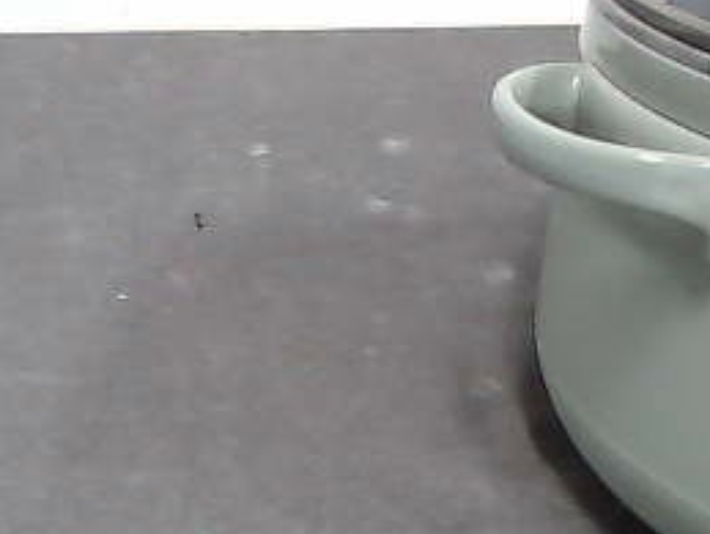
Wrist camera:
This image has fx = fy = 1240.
**is the camera less than 6.9 inches away from the point at (x=448, y=420)
(Y/N)**
N

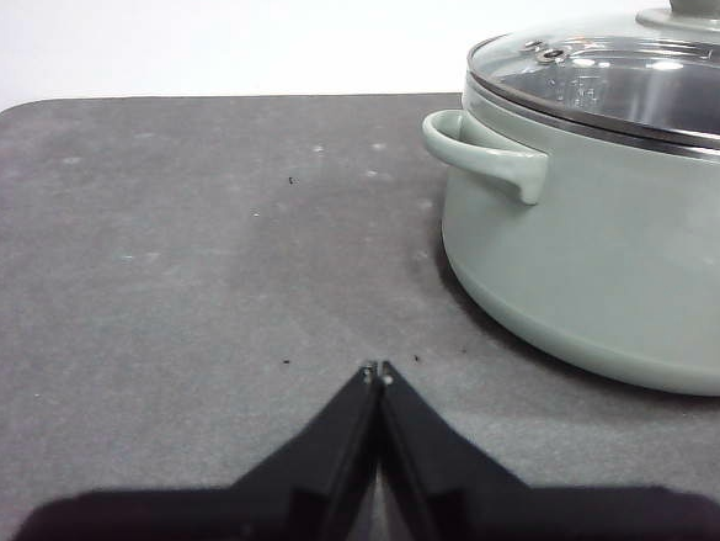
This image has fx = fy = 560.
**is the camera less than 19 inches away from the point at (x=230, y=439)
(Y/N)**
Y

